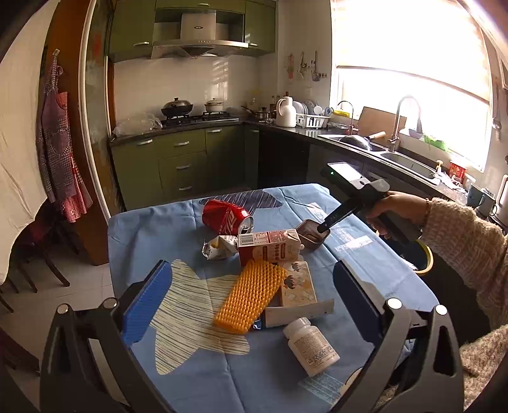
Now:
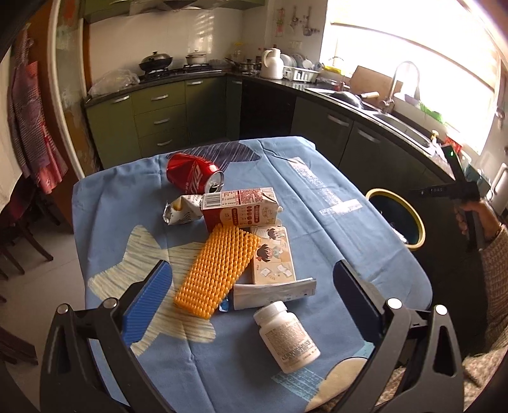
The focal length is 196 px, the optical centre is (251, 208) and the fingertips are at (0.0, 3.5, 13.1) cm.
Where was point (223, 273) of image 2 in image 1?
[257, 297]
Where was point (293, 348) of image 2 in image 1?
[317, 352]
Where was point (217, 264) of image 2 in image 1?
[252, 290]
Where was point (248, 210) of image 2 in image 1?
[276, 248]
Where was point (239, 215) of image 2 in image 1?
[268, 252]
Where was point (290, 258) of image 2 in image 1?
[312, 285]
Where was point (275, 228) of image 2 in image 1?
[298, 262]
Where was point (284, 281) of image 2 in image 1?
[307, 303]
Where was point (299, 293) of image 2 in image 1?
[320, 311]
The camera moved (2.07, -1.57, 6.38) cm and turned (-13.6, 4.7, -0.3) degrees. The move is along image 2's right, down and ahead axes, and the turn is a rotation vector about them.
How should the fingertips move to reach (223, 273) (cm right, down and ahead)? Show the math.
Same point in image 1: (257, 297)
Lens distortion: too large to triangulate
Estimated depth ~ 23.3 cm
Right of the camera ~ -3.6 cm
Down from the camera ~ 8.1 cm
From the fingertips = (right, down, depth) - fingertips = (-3.6, 8.1, 23.3) - (0.0, 3.5, 13.1) = (-3.6, 4.6, 10.2) cm
Between the fingers? no
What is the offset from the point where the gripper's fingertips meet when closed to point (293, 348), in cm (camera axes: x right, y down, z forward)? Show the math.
Same point in image 1: (317, 352)
Lens distortion: too large to triangulate
Estimated depth ~ 16.0 cm
Right of the camera ~ 4.3 cm
Down from the camera ~ 14.4 cm
From the fingertips = (right, down, depth) - fingertips = (4.3, 14.4, 16.0) - (0.0, 3.5, 13.1) = (4.3, 10.9, 2.9) cm
Between the fingers? no
